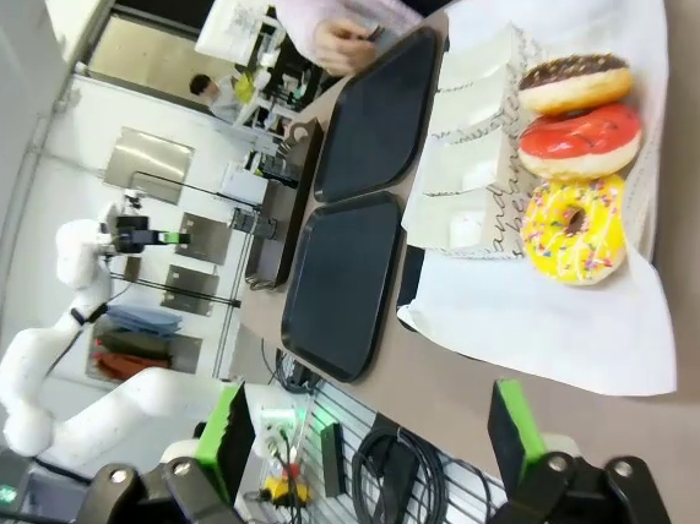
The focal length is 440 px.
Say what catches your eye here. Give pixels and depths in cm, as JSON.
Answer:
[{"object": "donuts", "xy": [579, 142], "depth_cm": 26.5}]

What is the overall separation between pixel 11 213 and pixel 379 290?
4.020 m

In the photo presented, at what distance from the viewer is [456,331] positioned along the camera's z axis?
0.398 meters

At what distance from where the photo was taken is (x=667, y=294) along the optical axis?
246 mm

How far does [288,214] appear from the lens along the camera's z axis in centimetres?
98.8

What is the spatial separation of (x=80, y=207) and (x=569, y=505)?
4.260 meters

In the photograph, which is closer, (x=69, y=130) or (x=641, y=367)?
(x=641, y=367)

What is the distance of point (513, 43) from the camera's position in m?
0.359

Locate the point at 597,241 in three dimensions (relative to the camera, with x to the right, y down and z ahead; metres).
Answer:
(0.166, -0.014, 0.266)

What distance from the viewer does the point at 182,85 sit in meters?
3.806

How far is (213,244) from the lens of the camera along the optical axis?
3.974 m

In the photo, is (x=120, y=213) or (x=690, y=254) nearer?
(x=690, y=254)

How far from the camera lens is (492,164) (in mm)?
361

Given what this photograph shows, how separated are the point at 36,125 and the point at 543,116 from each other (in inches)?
168.35

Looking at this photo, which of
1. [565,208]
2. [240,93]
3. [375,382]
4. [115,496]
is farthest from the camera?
[240,93]

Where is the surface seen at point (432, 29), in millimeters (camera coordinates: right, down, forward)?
(124, -353, 604)

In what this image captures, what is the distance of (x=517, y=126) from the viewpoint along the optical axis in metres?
0.356

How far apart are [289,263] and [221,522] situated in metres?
0.840
